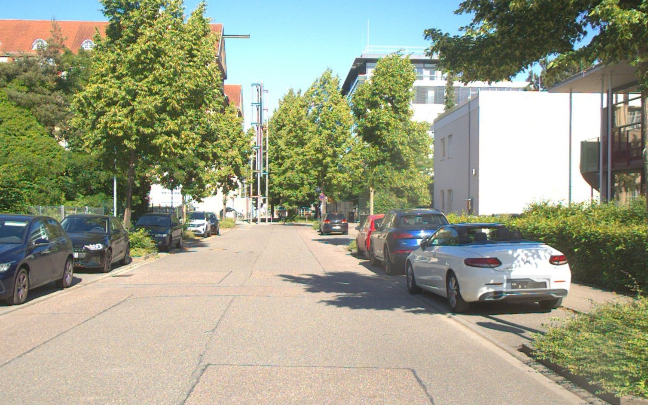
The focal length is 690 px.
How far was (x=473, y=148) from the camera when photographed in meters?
42.8

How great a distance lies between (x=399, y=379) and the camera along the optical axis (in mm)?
6633

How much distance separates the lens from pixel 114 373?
678cm

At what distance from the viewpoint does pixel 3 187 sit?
19.7m

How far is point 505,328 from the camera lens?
9.65m

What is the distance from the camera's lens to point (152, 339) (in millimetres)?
8585

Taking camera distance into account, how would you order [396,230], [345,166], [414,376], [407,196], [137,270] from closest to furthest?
[414,376] < [396,230] < [137,270] < [407,196] < [345,166]

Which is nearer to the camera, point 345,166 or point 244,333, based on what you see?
point 244,333

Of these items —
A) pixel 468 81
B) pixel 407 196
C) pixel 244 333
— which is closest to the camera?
pixel 468 81

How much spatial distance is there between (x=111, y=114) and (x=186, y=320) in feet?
41.7

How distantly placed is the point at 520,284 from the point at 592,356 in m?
4.03

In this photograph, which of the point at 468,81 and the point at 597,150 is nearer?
the point at 468,81

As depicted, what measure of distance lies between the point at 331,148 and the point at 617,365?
57942 millimetres

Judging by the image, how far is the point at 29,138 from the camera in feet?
113

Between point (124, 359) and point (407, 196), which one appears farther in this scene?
point (407, 196)

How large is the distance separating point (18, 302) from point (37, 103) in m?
26.3

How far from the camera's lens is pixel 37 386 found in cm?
625

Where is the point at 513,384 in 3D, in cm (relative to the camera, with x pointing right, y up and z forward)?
(177, -162, 649)

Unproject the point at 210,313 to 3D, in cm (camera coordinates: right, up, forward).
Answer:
(-177, -165, 1076)

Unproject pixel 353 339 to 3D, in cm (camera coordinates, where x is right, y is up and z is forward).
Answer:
(37, -167, 886)

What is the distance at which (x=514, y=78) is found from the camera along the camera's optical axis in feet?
26.6

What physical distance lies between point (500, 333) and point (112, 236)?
12252 millimetres

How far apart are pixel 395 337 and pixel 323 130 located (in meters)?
53.0
